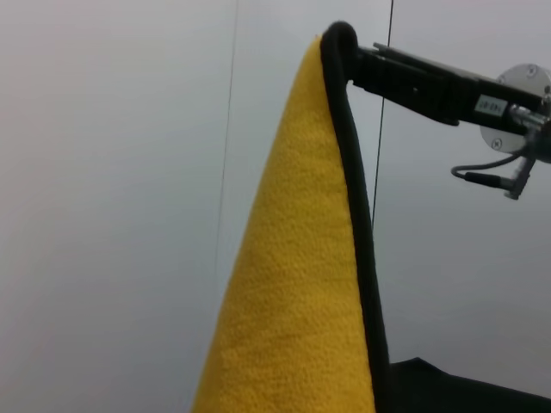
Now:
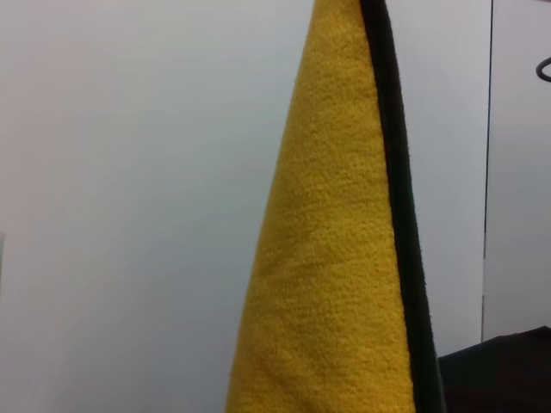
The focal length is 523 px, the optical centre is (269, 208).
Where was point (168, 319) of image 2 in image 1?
[52, 375]
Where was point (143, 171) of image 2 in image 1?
[35, 216]
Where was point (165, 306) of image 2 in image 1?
[50, 362]
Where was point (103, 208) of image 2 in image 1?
out of view
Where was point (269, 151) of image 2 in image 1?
[172, 195]
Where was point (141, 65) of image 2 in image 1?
[40, 102]
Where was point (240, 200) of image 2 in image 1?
[140, 245]
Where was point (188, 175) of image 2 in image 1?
[85, 219]
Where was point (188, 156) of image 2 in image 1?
[87, 199]
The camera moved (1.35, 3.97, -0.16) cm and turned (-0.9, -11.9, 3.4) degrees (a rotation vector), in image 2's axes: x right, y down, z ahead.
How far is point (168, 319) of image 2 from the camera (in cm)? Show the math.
Same point in image 1: (52, 375)
Lens distortion: small
With the camera's turn undone = (52, 375) rotated by (0.9, 11.9, -3.4) degrees = (181, 365)
Disparity in y = 365 − 319 = 46 px
Pixels from centre = 365 − 208 = 157 px
Depth = (focal length × move down − pixels from centre × move ahead) ÷ disparity = (523 × 3.97 − 157 × (-0.16)) ÷ 46 = (2076.31 − (-25.12)) ÷ 46 = 2101.43 ÷ 46 = 45.7 cm
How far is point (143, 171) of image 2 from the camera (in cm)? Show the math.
Same point in image 1: (35, 216)
Lens distortion: small
With the camera's turn undone = (35, 216) rotated by (0.9, 11.9, -3.4) degrees = (156, 217)
Disparity in y = 217 − 171 = 46 px
Pixels from centre = 217 − 208 = 9 px
Depth = (focal length × move down − pixels from centre × move ahead) ÷ disparity = (523 × 3.97 − 9 × (-0.16)) ÷ 46 = (2076.31 − (-1.44)) ÷ 46 = 2077.75 ÷ 46 = 45.2 cm
